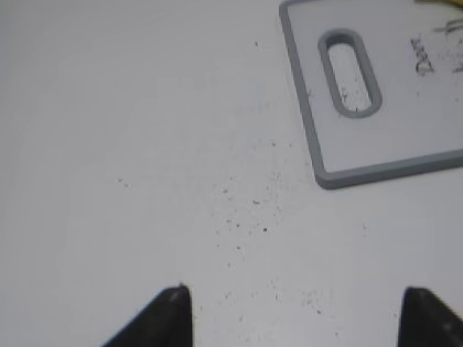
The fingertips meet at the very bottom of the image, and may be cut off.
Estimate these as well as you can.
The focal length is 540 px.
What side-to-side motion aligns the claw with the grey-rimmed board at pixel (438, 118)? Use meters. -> 0.116 metres right.
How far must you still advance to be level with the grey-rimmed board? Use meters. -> 0.319 metres.
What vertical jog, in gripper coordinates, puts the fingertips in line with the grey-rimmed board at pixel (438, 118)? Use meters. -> 0.028 metres down.
